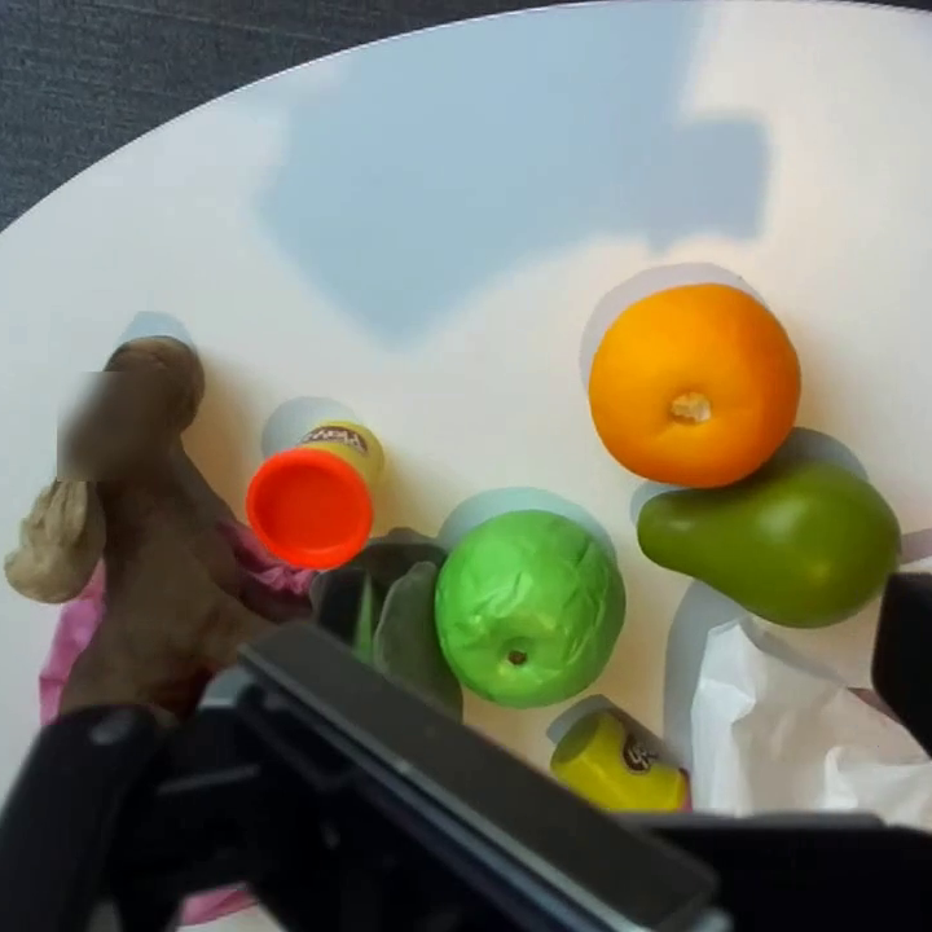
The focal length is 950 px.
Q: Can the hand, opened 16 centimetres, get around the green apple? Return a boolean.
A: true
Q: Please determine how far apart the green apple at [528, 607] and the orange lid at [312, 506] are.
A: 9.6 centimetres
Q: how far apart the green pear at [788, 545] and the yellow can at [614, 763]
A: I'd say 14.2 centimetres.
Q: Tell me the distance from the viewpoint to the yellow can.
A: That's 43.1 centimetres.
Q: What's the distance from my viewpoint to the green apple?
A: 36.5 centimetres.
